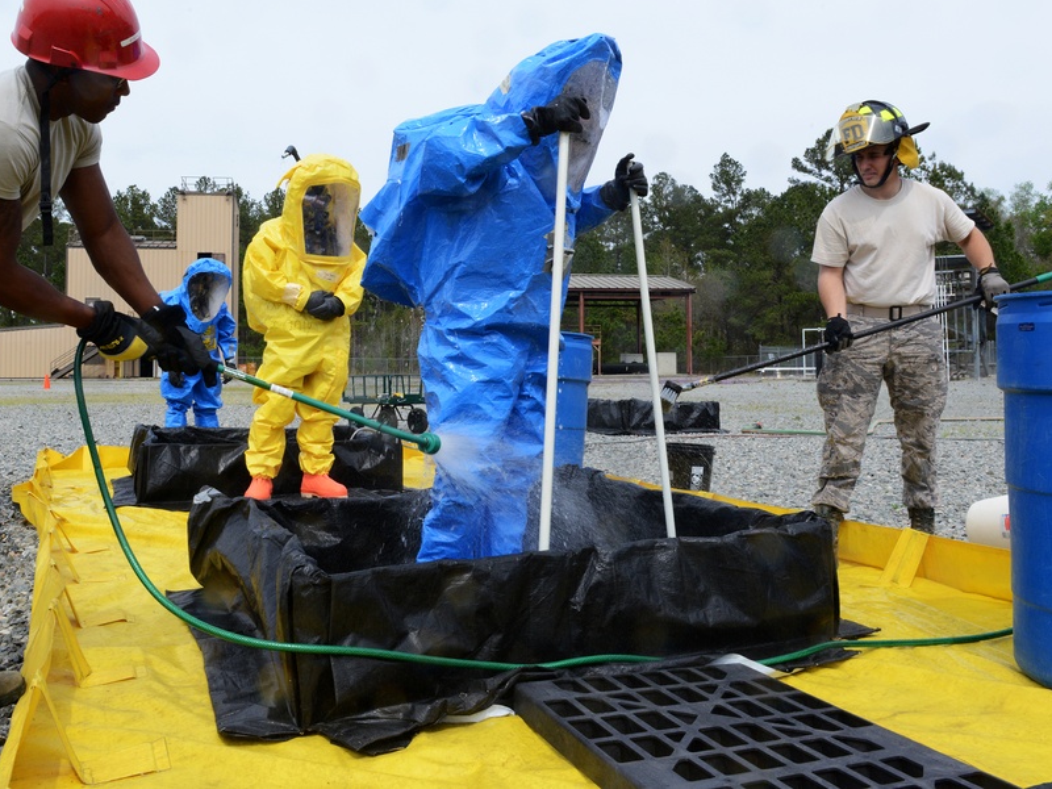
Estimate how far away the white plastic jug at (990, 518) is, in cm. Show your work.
Endpoints: (1007, 494), (1007, 549)
Actual span: about 21.9 cm
Apparent span = 549 - 494 = 55 px
Focal length: about 860 px
Distance = focal length * actual span / apparent span = 860 * 21.9 / 55 = 342.4 cm
